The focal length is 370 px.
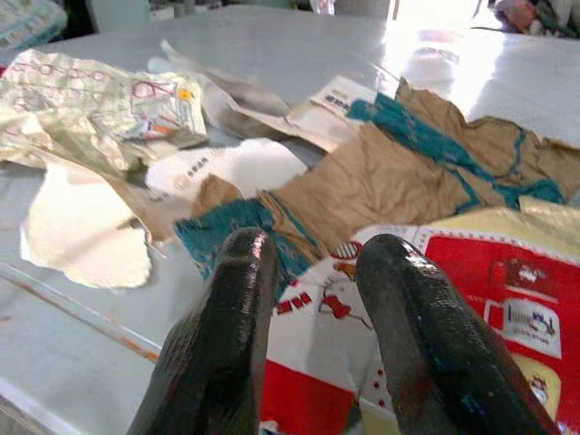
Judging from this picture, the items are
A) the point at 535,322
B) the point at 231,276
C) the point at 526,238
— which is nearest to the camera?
the point at 231,276

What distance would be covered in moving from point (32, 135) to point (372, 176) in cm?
20.6

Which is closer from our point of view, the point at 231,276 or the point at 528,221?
the point at 231,276

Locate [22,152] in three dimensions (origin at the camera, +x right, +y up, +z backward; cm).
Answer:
(-16.3, 3.8, -22.3)

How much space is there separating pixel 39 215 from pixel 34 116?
88mm

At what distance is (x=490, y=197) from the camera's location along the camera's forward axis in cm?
17.9

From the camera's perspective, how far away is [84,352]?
0.464 ft

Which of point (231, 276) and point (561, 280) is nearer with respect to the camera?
point (231, 276)

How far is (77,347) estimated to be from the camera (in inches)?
5.62

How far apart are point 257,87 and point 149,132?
0.151m

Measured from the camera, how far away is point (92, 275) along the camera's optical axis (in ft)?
0.558

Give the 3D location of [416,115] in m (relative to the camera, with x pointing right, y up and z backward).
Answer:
(0.077, 0.062, -0.228)

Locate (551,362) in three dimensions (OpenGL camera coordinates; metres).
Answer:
(0.074, -0.042, -0.105)

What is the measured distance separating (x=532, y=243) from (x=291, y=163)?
0.125m

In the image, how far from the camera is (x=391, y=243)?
0.309 feet

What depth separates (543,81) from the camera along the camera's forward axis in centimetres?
44.6

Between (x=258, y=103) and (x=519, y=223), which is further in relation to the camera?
(x=258, y=103)

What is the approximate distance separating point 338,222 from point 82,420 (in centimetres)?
12.3

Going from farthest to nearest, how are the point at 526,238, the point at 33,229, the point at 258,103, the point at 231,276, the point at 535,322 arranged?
the point at 258,103 > the point at 33,229 > the point at 526,238 > the point at 535,322 > the point at 231,276

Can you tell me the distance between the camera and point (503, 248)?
142 mm

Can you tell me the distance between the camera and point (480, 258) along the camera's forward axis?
0.458 ft

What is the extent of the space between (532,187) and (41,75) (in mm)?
339

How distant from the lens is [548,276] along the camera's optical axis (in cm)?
12.9
